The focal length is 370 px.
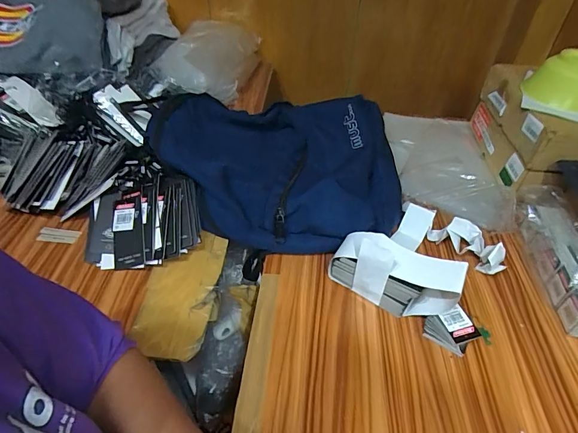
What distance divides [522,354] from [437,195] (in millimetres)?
264

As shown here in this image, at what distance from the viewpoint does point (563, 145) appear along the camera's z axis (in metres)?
0.564

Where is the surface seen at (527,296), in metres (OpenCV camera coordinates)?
(0.337, 0.113, 0.522)

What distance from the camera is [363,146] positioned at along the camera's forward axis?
0.635m

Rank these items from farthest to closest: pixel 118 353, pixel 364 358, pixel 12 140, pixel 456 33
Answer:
pixel 456 33
pixel 12 140
pixel 364 358
pixel 118 353

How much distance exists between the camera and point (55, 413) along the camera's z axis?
231mm

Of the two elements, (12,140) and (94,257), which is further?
(12,140)

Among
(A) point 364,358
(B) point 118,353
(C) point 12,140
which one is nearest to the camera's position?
(B) point 118,353

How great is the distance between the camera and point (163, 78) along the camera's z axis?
32.41 inches

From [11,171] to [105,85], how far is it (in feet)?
0.743

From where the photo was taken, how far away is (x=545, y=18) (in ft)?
2.882

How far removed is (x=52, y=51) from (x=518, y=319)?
2.905 feet

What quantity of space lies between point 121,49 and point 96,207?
356mm

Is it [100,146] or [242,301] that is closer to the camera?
[242,301]

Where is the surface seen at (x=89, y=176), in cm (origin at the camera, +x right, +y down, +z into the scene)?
(-32.6, -6.6, 60.4)

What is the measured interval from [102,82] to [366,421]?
2.378 ft

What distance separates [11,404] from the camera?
0.206m

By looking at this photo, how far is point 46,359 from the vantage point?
25.7 centimetres

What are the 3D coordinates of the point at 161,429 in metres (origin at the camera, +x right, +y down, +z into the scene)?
(-0.102, 0.171, 0.296)

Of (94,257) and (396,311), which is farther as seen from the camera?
(94,257)

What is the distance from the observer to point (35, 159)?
1.953ft

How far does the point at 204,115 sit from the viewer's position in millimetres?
679

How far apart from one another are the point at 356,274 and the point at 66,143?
511 millimetres
